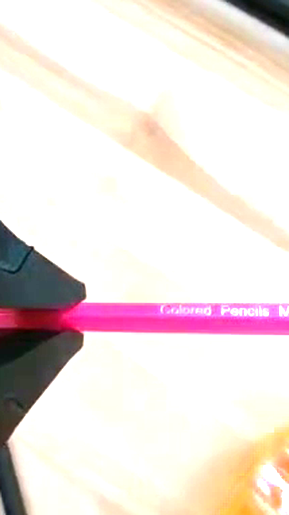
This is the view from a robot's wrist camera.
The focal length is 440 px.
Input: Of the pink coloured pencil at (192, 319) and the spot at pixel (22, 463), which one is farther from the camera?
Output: spot at pixel (22, 463)
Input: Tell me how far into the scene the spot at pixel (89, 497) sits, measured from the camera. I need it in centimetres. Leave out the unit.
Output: 21.0
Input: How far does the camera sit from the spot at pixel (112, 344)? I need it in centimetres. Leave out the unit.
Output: 22.0
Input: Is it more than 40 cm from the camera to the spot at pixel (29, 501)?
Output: no
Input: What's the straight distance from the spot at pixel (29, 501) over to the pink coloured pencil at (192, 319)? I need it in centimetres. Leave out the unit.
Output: 17.3
